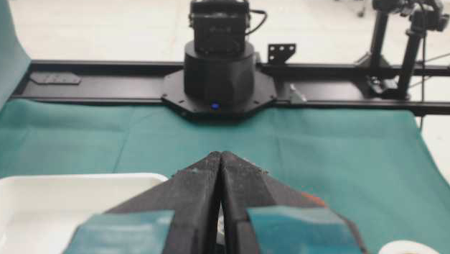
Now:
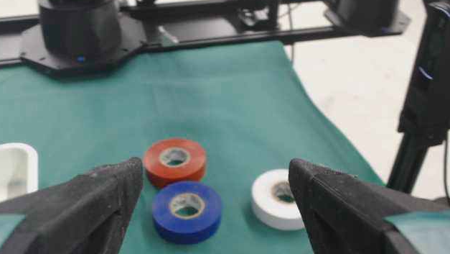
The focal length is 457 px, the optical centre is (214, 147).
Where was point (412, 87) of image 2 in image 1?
out of view
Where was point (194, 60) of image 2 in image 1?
[320, 119]
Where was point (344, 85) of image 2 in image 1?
out of view
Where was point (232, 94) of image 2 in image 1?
[357, 157]
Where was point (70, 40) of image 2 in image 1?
[208, 88]
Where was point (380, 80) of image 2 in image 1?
out of view
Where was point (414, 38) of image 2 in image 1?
out of view
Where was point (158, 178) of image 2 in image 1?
hidden
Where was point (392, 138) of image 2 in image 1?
out of view
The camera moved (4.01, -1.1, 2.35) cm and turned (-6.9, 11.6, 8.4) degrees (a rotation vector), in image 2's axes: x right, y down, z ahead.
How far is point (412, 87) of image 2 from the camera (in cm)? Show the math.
In image 1: out of view, so can't triangulate
Depth ≈ 40.1 cm
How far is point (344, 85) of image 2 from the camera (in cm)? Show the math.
In image 1: out of view, so can't triangulate
Depth ≈ 229.3 cm
